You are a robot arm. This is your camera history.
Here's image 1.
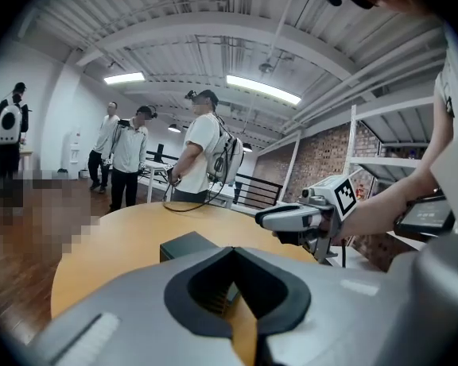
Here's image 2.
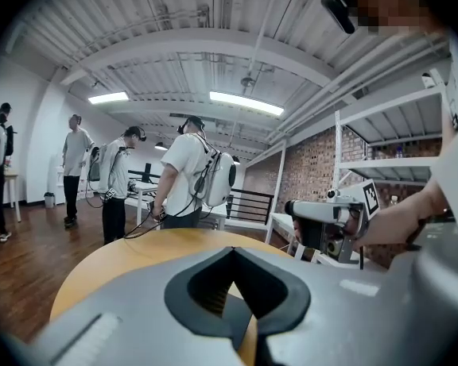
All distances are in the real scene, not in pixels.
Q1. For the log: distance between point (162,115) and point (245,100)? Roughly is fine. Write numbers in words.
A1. three hundred five centimetres

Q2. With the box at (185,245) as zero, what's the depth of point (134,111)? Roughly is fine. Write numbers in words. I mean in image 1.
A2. two hundred eighty-six centimetres

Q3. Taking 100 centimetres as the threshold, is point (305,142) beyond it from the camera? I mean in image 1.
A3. yes

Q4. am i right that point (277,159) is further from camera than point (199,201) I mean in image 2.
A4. yes

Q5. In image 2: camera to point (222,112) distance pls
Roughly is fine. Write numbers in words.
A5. two hundred sixty-six centimetres

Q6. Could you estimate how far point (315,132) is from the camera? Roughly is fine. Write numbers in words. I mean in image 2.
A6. one hundred ninety-nine centimetres

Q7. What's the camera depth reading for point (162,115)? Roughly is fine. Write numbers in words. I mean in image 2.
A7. three hundred twenty-six centimetres

